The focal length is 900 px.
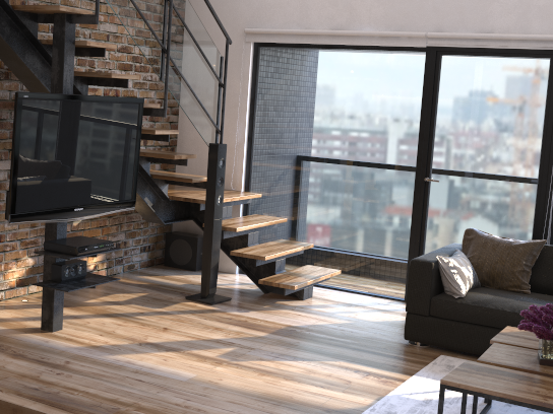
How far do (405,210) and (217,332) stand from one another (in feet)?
6.92

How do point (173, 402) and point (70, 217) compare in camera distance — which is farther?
point (70, 217)

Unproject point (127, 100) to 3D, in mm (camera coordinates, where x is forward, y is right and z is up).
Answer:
(5820, -971, 692)

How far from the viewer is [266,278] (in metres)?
6.96

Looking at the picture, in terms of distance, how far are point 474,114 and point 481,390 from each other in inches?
134

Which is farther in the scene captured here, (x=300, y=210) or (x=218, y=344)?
(x=300, y=210)

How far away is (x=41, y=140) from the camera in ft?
16.9

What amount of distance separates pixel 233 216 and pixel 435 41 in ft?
7.59

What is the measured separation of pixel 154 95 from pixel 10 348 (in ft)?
10.2

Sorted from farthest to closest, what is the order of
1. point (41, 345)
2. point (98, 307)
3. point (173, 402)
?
point (98, 307) → point (41, 345) → point (173, 402)

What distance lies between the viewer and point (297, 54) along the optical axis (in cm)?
764

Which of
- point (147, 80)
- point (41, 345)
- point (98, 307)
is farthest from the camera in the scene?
point (147, 80)

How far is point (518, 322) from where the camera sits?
18.6 feet

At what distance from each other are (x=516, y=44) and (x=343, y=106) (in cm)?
148

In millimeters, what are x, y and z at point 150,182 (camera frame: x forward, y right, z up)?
(6995, -982, 195)

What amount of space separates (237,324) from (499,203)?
2.27 meters

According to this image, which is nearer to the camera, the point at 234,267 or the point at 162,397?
the point at 162,397

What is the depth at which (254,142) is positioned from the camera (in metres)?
7.89

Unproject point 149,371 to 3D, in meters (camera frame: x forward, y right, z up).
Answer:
(5.04, -0.71, -0.93)

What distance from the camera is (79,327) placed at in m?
5.85

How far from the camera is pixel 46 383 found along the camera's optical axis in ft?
15.5

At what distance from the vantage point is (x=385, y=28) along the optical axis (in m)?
7.20

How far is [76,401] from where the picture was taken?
4475mm
